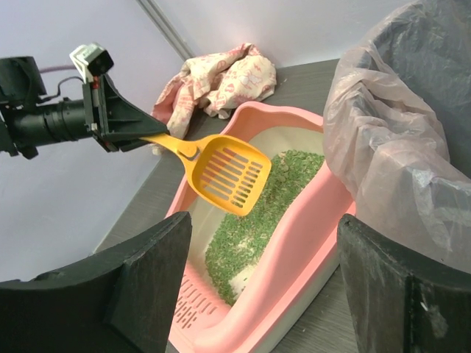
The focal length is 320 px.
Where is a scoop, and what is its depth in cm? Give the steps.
Pixel: (227, 167)
Edge pixels: (162, 134), (260, 191)
Apparent size = √((260 − 162)² + (191 − 134)²) = 113 px
Actual size ≈ 16.9 cm
Depth = focal length × actual size / apparent size = 320 × 16.9 / 113 = 47.9 cm
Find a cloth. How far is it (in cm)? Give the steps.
Pixel: (221, 80)
Edge pixels: (198, 56), (225, 118)
Apparent size = √((225 − 198)² + (118 − 56)²) = 68 px
Actual size ≈ 17.6 cm
Depth = focal length × actual size / apparent size = 320 × 17.6 / 68 = 82.8 cm
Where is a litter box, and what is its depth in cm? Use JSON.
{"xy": [214, 327], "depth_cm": 35.4}
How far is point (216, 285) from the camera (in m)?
0.516
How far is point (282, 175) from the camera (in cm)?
57.4
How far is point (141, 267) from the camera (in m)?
0.093
